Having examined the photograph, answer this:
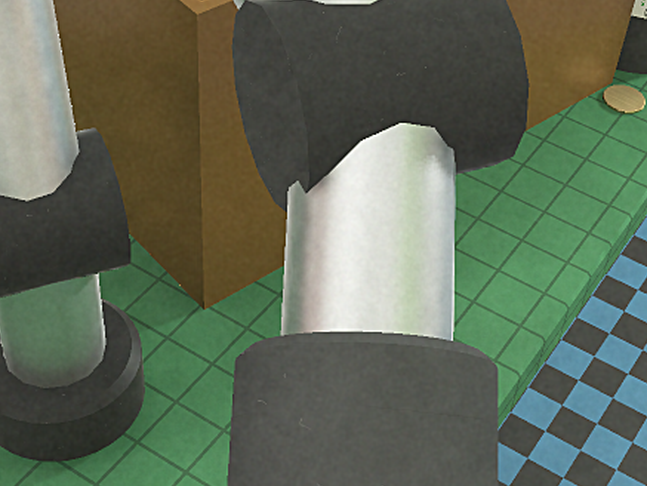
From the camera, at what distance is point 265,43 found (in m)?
0.29

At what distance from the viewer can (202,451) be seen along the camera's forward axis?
527 mm

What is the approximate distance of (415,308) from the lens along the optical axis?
0.912 ft

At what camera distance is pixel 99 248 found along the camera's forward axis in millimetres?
448

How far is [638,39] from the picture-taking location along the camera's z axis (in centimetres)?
71.5

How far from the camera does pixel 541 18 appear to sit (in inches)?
24.66

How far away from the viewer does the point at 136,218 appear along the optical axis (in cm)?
59.9

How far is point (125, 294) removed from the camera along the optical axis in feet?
1.93
